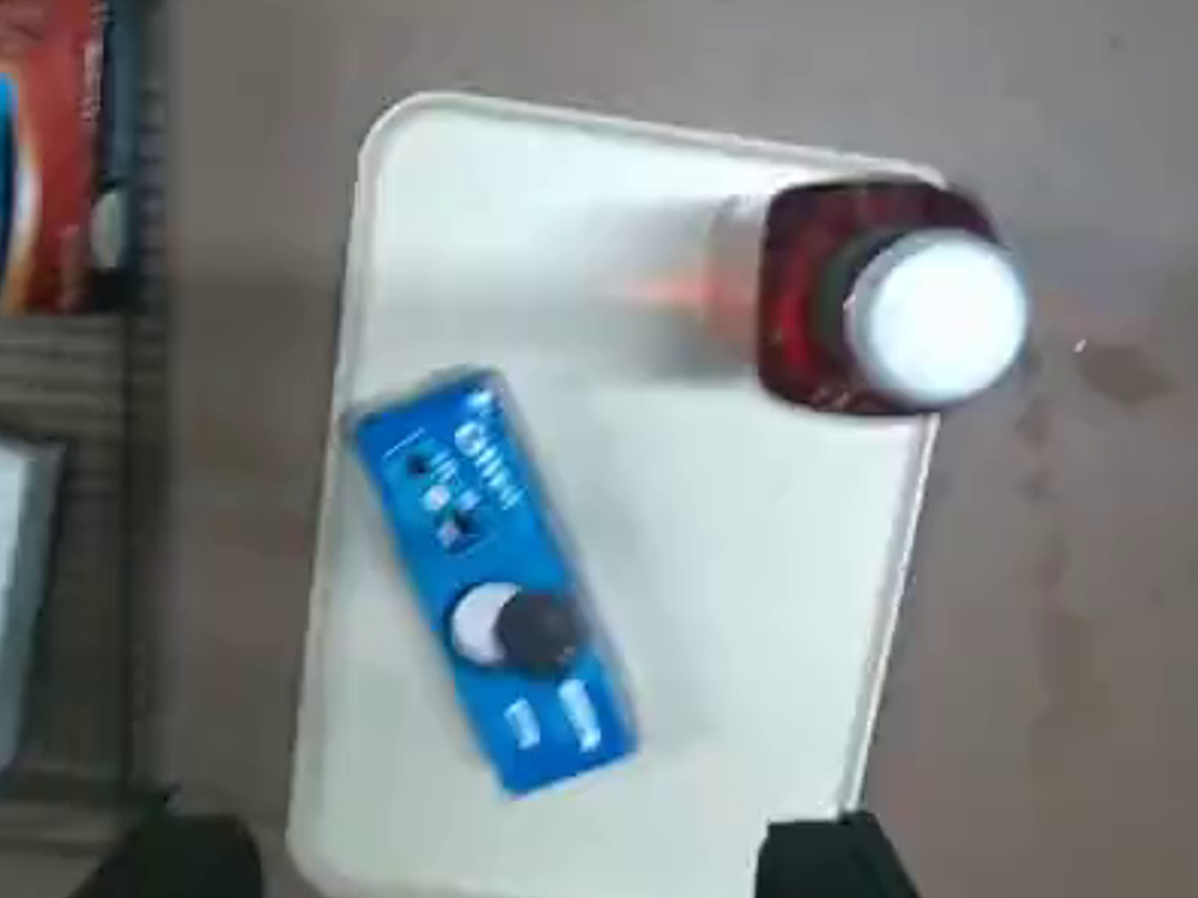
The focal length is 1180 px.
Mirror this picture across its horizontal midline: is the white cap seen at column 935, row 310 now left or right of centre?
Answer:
right
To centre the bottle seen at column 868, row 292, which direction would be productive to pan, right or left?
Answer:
right
